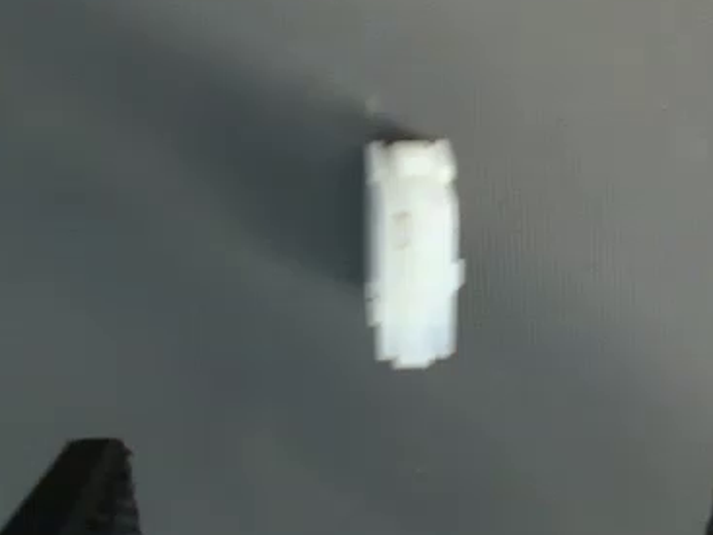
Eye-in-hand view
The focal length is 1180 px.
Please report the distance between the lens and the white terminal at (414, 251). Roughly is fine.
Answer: The depth is 6 inches.
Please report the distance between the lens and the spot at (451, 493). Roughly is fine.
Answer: The depth is 8 inches.
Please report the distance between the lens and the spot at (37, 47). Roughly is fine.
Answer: The depth is 7 inches.
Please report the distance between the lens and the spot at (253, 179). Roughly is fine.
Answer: The depth is 7 inches.
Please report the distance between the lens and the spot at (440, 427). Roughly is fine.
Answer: The depth is 8 inches.
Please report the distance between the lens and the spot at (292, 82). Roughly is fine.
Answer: The depth is 7 inches.
